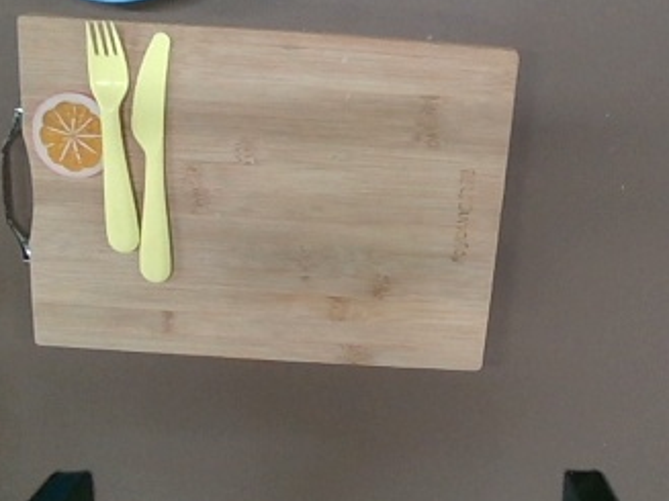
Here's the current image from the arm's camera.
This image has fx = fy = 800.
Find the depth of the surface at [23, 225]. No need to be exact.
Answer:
Depth: 57cm.
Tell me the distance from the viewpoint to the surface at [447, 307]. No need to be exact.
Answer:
57cm or so.
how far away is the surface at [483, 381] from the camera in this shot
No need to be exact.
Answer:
Somewhere near 61cm.
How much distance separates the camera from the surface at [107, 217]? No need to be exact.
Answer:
That's 55cm.
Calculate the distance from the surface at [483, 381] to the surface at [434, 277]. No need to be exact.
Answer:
The distance is about 10cm.
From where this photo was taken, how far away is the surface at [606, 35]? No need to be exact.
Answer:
The surface at [606, 35] sits about 52cm away.
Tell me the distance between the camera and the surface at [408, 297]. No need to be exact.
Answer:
57cm or so.
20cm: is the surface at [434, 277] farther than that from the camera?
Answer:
yes
